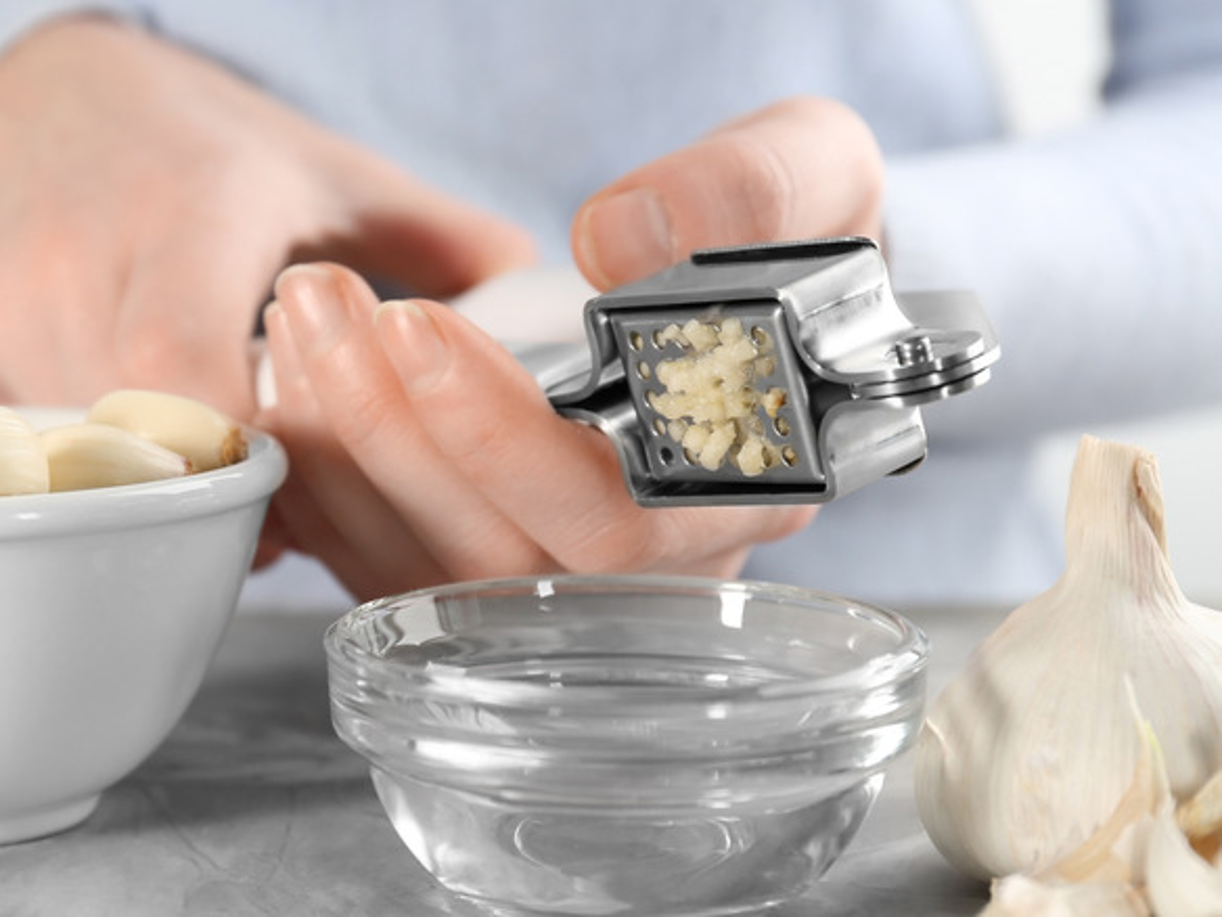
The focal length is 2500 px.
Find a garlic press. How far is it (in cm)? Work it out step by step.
Location: (768, 371)
Opposite edges: (547, 392), (999, 350)
Apparent span = sqrt((999 - 547)^2 + (392 - 350)^2) = 454 px
Actual span ≈ 6.5 cm
Distance = focal length * actual span / apparent span = 2500 * 6.5 / 454 = 35.8 cm
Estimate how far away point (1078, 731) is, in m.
0.335
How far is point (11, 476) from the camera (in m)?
0.359
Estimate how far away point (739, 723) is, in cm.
32.5
